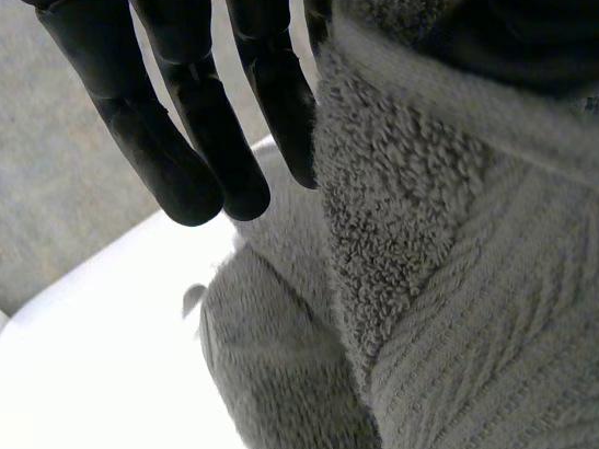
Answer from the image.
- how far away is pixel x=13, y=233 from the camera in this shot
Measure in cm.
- It's 64.2 centimetres away.
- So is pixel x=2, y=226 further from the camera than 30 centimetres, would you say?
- Yes
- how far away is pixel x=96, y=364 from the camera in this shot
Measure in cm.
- About 40.4 centimetres from the camera.
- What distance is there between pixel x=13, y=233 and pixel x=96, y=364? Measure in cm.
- 35.2 centimetres or so.
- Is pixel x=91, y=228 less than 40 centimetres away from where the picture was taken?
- No
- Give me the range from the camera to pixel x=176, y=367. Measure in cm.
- It's roughly 34.9 centimetres from the lens.
